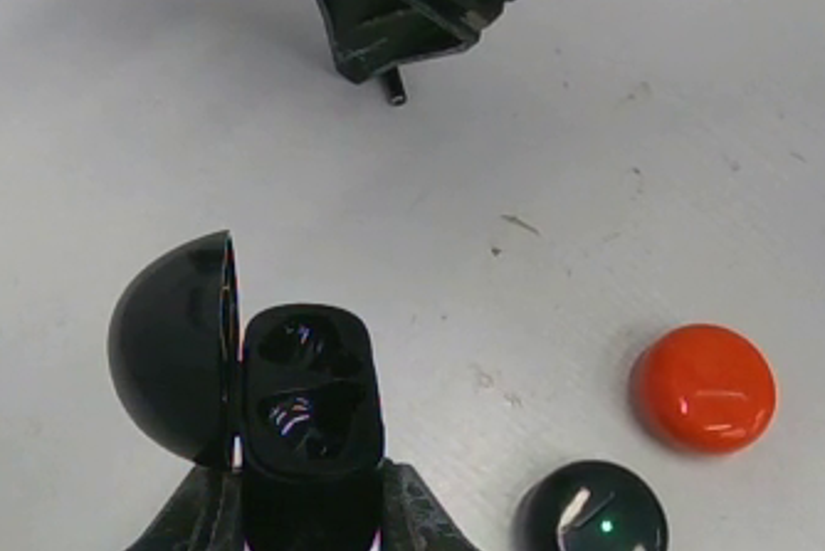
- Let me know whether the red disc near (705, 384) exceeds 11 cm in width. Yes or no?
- No.
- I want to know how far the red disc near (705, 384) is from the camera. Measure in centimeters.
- 34.5 cm.
